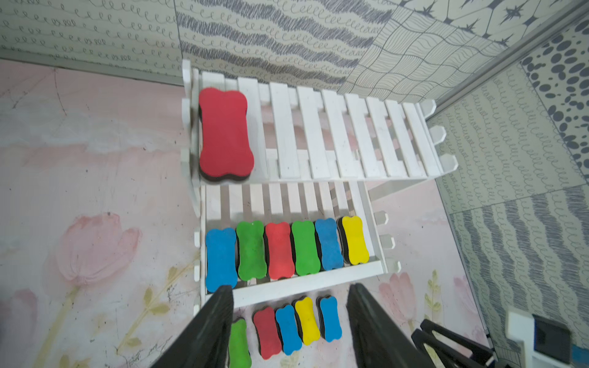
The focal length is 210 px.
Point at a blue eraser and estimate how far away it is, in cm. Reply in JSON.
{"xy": [219, 240], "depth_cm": 26.8}
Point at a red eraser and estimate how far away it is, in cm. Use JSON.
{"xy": [225, 155], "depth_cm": 15.0}
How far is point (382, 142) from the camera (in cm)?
23.9
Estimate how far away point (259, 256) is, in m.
0.276
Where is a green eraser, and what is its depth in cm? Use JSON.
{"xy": [250, 230], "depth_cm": 28.4}
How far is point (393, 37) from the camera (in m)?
0.472
